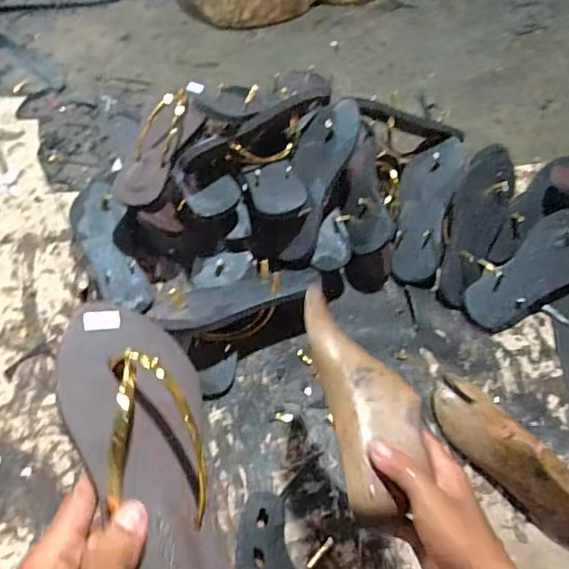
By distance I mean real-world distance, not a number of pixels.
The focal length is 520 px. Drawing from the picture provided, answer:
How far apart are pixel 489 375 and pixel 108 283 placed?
0.55 m

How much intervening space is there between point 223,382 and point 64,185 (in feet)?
1.59

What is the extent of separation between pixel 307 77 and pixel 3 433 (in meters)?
0.80

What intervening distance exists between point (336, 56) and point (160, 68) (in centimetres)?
37.5

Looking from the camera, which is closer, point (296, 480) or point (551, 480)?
point (551, 480)

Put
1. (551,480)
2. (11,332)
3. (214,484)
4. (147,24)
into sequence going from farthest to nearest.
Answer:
1. (147,24)
2. (11,332)
3. (214,484)
4. (551,480)

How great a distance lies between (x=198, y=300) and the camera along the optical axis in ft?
2.29

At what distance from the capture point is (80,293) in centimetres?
78.7

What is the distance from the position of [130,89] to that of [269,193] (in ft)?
1.77

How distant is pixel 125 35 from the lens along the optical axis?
115.8 cm

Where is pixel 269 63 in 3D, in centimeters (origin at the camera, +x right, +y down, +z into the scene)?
(-3.1, -46.5, 109.9)

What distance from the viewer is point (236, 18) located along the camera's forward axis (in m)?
1.17

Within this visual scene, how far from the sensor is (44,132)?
99.3 centimetres

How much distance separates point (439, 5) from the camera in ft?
4.07

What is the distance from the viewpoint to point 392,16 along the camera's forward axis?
1215 mm

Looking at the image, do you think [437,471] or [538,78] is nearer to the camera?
[437,471]

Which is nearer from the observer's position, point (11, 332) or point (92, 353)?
point (92, 353)

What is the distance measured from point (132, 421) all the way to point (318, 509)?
35.3 centimetres

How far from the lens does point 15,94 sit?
1.06 metres

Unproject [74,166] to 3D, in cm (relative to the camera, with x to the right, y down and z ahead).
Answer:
(-38.0, -21.4, 94.8)

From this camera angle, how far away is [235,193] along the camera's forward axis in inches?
28.22

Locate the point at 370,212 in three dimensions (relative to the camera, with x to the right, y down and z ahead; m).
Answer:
(0.125, -0.104, 0.756)

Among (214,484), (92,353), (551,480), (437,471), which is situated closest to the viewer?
(92,353)
